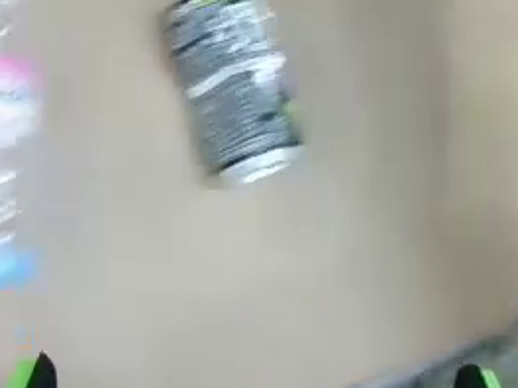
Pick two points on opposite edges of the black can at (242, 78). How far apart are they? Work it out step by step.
Real size ~ 6.4 cm
Opposite edges: (182, 97), (285, 65)
Size in the image = sqrt((285 - 182)**2 + (97 - 65)**2) = 108 px
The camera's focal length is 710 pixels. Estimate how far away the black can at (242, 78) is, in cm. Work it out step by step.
Depth = focal length * real size / size in the image = 710 * 6.4 / 108 = 42.1 cm
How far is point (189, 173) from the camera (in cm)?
42.4
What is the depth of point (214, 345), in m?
0.41
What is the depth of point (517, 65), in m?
0.53
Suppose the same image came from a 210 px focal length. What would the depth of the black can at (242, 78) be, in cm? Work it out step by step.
Depth = focal length * real size / size in the image = 210 * 6.4 / 108 = 12.4 cm
